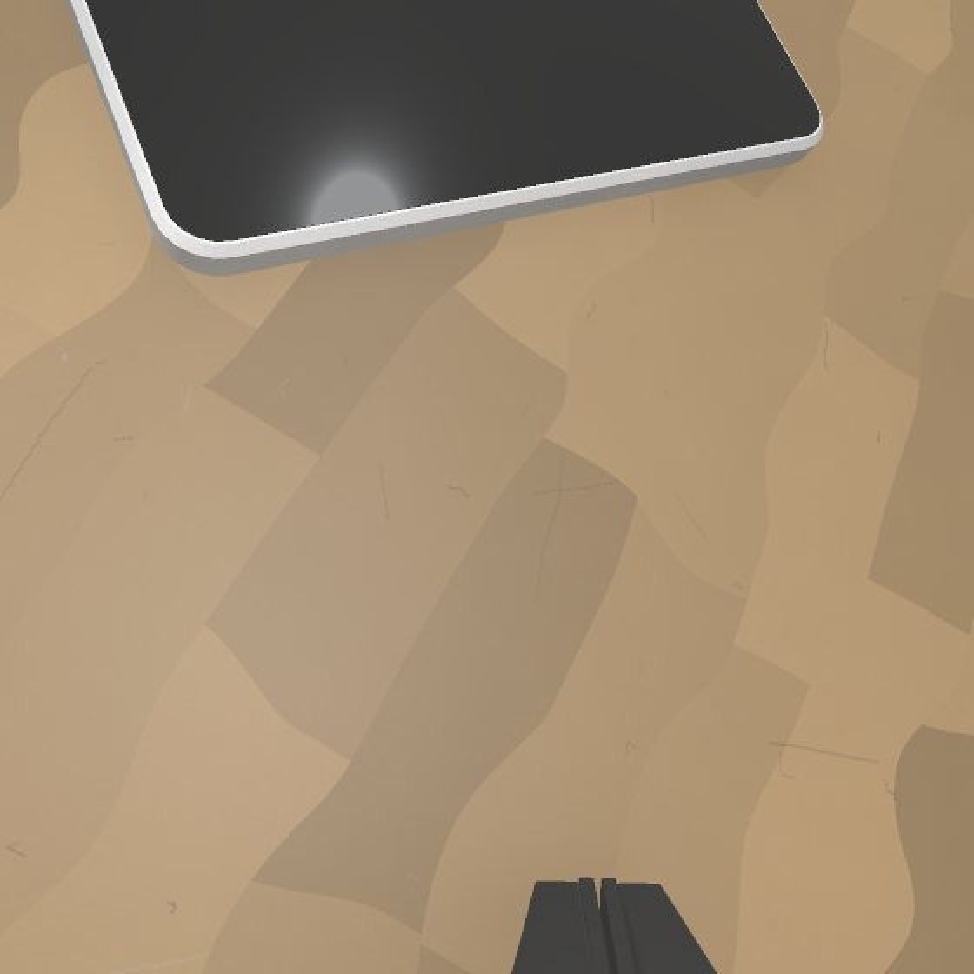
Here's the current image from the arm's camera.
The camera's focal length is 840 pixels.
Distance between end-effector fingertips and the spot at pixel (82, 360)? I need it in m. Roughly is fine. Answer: Close to 0.11 meters.
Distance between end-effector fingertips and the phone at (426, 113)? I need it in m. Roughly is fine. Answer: Close to 0.13 meters.
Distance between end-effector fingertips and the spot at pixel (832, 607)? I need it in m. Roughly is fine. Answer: Close to 0.07 meters.
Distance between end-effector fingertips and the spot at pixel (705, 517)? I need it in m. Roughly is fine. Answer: Close to 0.07 meters.
